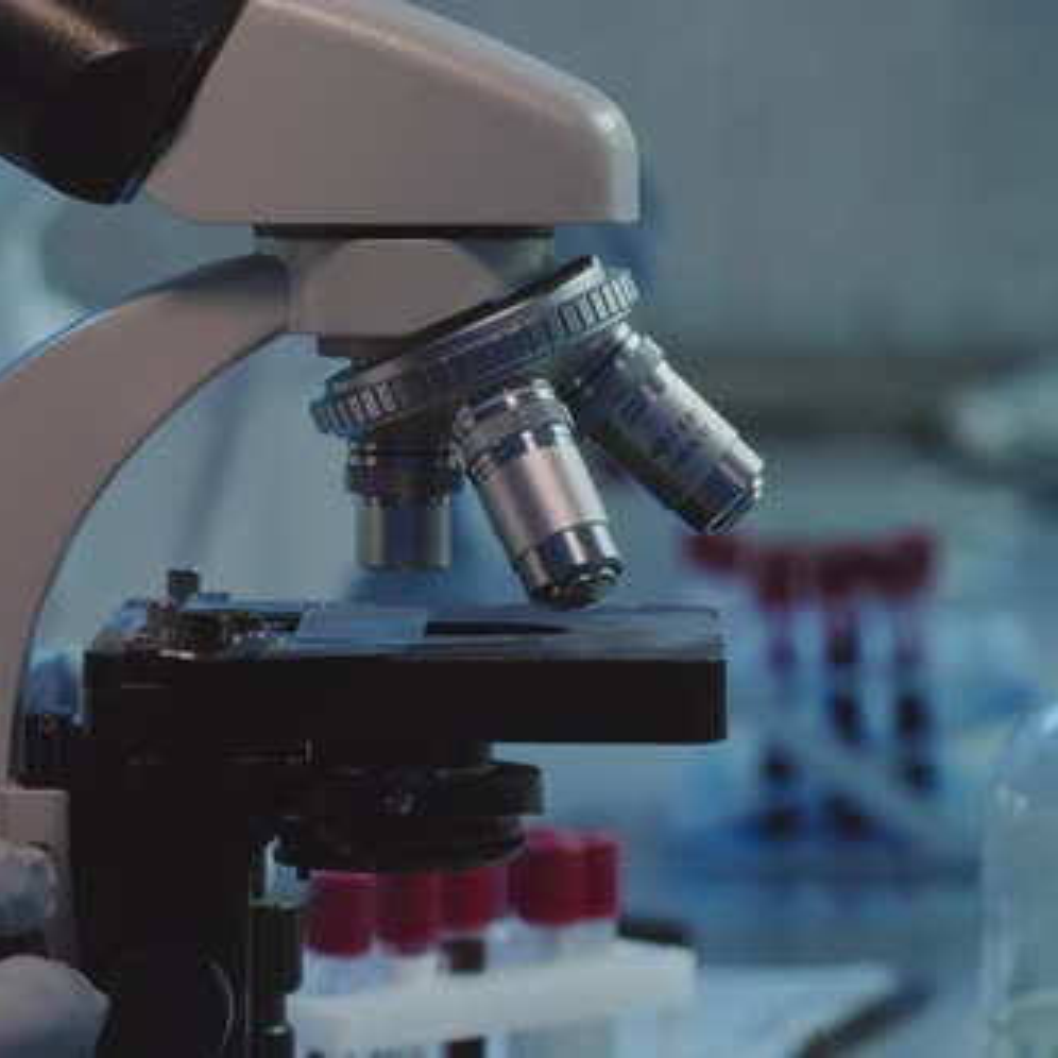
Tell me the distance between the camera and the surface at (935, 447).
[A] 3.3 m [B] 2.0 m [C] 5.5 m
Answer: [B] 2.0 m
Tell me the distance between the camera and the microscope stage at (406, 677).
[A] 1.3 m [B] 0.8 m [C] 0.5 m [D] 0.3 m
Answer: [B] 0.8 m
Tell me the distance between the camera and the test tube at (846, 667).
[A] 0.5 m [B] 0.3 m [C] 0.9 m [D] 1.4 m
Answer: [D] 1.4 m
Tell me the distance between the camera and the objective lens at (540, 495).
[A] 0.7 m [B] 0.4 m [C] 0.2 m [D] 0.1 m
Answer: [A] 0.7 m
